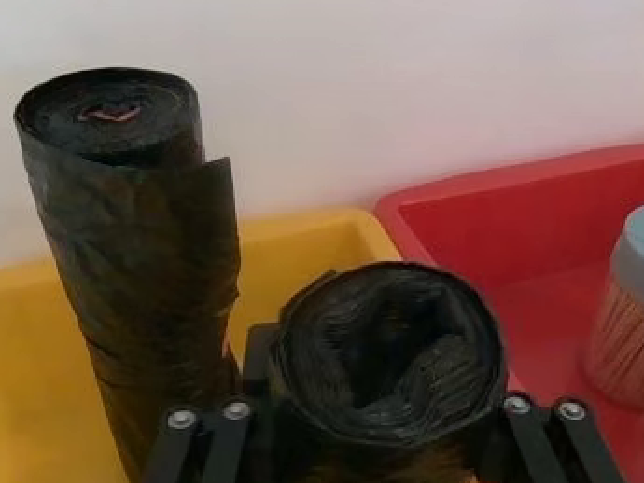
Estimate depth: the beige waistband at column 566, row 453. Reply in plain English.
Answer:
I can't tell, because I don't see any beige waistband.
